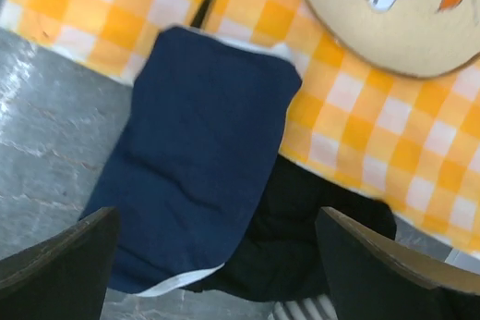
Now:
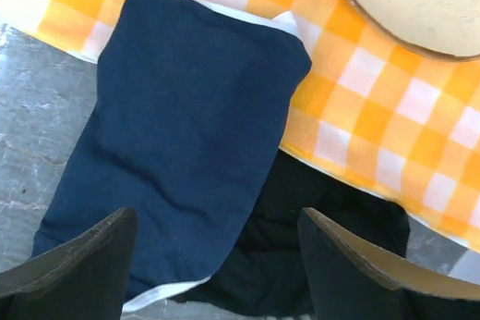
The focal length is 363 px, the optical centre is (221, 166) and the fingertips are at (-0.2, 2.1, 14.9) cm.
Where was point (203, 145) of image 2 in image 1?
[218, 149]
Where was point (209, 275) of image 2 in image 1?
[222, 262]
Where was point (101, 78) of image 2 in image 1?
[135, 97]
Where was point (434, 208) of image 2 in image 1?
[416, 208]
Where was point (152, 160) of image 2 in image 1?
[175, 163]
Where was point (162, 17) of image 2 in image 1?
[185, 48]
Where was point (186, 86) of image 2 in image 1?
[204, 101]
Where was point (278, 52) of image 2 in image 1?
[275, 74]
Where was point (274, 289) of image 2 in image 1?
[279, 276]
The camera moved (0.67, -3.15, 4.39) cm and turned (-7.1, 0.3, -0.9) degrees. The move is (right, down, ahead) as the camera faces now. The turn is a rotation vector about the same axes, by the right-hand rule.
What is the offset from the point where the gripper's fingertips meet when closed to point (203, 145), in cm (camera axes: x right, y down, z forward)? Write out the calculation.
Same point in image 1: (218, 149)
Lens distortion: small
Corrected for the turn = (218, 149) rotated by (7.1, -0.3, 0.9) degrees = (217, 103)
Disparity in y = 103 - 145 = -42 px
Pixels from centre = 103 - 166 = -63 px
Depth = (focal length · move down - pixels from centre · move ahead) / disparity = (363 · (-3.15) - (-63) · 4.39) / (-42) = (-1143.45 - (-276.57)) / (-42) = -866.88 / (-42) = 20.6 cm
Right of the camera = (x - centre x) · depth / focal length = (203 - 221) · 20.6 / 363 = -1.0 cm
Down from the camera = (y - centre y) · depth / focal length = (145 - 166) · 20.6 / 363 = -1.2 cm
From the fingertips = (right, down, depth) - fingertips = (-1.0, -1.2, 20.6) - (-0.2, 2.1, 14.9) = (-0.8, -3.3, 5.7) cm
Between the fingers? no
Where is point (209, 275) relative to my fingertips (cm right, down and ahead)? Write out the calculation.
Same point in image 1: (222, 262)
Lens distortion: small
Corrected for the turn = (222, 262) rotated by (7.1, -0.3, 0.9) degrees = (219, 215)
Disparity in y = 215 - 275 = -60 px
Pixels from centre = 215 - 166 = 49 px
Depth = (focal length · move down - pixels from centre · move ahead) / disparity = (363 · (-3.15) - 49 · 4.39) / (-60) = (-1143.45 - 215.11) / (-60) = -1358.56 / (-60) = 22.6 cm
Right of the camera = (x - centre x) · depth / focal length = (209 - 221) · 22.6 / 363 = -0.7 cm
Down from the camera = (y - centre y) · depth / focal length = (275 - 166) · 22.6 / 363 = 6.8 cm
From the fingertips = (right, down, depth) - fingertips = (-0.7, 6.8, 22.6) - (-0.2, 2.1, 14.9) = (-0.5, 4.7, 7.7) cm
Between the fingers? no
